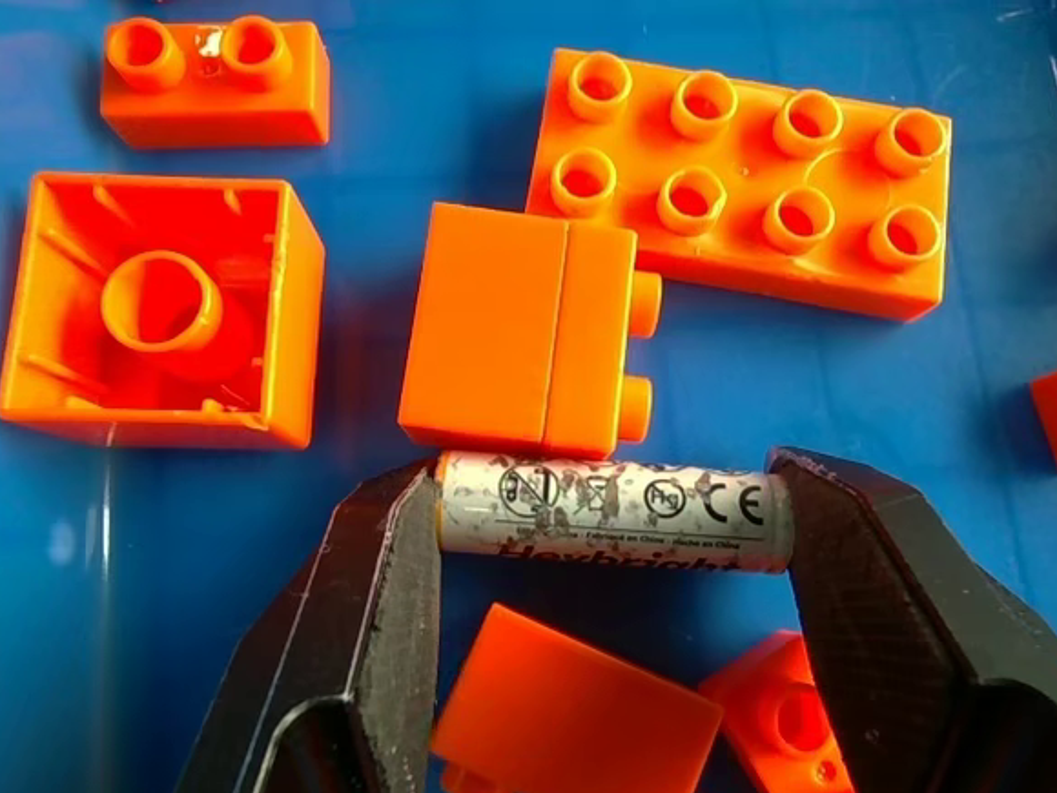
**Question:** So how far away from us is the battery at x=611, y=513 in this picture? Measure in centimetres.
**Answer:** 9 centimetres

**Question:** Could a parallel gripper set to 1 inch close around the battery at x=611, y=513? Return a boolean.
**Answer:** true

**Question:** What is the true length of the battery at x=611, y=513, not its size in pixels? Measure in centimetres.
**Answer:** 5 centimetres

